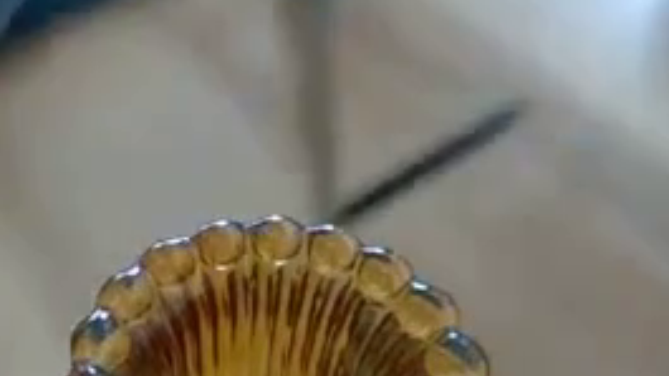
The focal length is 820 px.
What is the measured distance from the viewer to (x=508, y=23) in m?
0.461

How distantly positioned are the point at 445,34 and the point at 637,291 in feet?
0.570

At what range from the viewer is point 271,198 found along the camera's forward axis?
0.383m

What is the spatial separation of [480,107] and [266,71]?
110 millimetres

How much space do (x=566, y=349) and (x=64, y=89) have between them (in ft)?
0.925

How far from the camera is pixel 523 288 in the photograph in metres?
0.350

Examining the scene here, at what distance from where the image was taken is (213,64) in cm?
44.5

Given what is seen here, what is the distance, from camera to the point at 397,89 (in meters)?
0.429

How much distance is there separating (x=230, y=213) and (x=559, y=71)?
0.591 feet

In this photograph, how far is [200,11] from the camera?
1.558ft

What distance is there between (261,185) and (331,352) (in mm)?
300

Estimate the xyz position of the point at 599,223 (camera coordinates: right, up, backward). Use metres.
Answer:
(0.110, -0.016, -0.373)

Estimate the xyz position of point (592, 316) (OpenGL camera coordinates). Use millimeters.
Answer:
(99, -52, -342)

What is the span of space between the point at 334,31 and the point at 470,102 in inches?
3.43

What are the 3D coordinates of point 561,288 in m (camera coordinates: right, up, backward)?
(0.090, -0.042, -0.350)

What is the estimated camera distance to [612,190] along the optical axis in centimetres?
38.5

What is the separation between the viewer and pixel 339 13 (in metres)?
0.469

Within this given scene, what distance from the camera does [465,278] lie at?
353 mm
